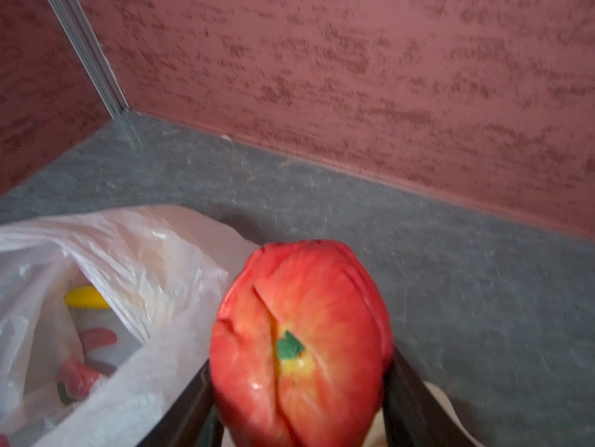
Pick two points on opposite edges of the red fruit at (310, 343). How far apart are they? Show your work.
Actual size: about 5.9 cm
Edge pixels: (211, 343), (392, 343)
Size in pixels = 392 - 211 = 181 px
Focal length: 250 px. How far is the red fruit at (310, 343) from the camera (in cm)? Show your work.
Distance = focal length * actual size / size in pixels = 250 * 5.9 / 181 = 8.1 cm
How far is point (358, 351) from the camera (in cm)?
7.4
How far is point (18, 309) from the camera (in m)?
0.227
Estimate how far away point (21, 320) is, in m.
0.226
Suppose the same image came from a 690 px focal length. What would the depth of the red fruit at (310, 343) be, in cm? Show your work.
Distance = focal length * actual size / size in pixels = 690 * 5.9 / 181 = 22.5 cm
